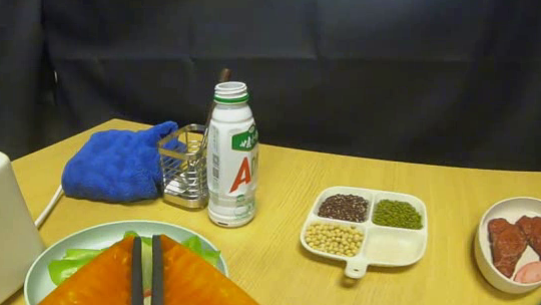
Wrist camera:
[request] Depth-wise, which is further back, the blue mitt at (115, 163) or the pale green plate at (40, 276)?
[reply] blue mitt
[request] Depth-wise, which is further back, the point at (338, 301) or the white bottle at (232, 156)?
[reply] white bottle at (232, 156)
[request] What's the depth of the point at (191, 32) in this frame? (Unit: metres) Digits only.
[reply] 0.721
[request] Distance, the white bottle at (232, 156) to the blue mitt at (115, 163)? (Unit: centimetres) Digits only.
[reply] 20.5
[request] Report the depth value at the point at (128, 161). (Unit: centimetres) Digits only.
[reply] 46.6
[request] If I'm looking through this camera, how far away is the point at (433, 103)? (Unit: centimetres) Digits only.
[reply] 61.9
